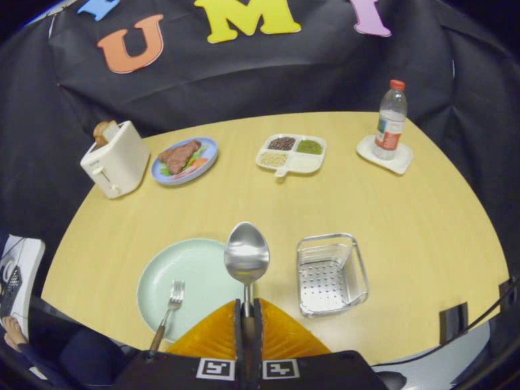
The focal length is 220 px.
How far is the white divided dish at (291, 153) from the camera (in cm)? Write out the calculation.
True size ≈ 16.1 cm
Opposite edges: (257, 154), (324, 157)
Apparent size = √((324 - 257)² + (157 - 154)²) = 67 px
Depth = focal length · true size / apparent size = 220 · 16.1 / 67 = 52.9 cm
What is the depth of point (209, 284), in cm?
32.3
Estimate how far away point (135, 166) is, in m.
0.530
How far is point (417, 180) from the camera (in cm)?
39.2
